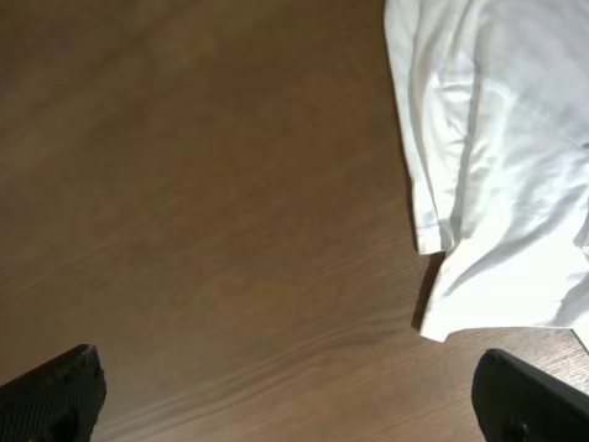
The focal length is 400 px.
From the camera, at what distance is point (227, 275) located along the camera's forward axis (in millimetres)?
341

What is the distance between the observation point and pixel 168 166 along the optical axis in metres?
0.339

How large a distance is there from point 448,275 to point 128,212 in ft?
0.888

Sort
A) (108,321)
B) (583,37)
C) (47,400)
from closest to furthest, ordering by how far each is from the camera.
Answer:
(47,400)
(583,37)
(108,321)

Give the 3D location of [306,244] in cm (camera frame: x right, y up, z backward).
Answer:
(0.9, -1.9, -33.1)

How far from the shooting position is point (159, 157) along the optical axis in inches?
13.34

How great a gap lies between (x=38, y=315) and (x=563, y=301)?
44.6cm

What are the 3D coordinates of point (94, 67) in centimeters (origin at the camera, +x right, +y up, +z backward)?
(-17.1, 13.1, -33.8)

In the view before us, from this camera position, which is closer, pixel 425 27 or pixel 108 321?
pixel 425 27

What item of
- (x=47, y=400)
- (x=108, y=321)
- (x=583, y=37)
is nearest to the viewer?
(x=47, y=400)

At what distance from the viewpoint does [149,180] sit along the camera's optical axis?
13.46 inches

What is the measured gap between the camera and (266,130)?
12.85 inches

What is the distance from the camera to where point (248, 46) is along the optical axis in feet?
1.055

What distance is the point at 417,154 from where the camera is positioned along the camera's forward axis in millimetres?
311

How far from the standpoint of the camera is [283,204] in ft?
1.084

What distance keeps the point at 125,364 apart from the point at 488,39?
1.320ft

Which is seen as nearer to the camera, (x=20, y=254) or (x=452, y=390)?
(x=452, y=390)

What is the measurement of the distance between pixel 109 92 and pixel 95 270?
0.156 m

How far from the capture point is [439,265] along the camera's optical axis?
0.321 meters

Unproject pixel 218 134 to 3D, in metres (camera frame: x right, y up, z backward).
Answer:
(-0.063, 0.072, -0.331)

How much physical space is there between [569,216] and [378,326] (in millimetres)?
165

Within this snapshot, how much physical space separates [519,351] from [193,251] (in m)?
0.277

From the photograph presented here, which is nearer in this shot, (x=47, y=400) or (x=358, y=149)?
(x=47, y=400)
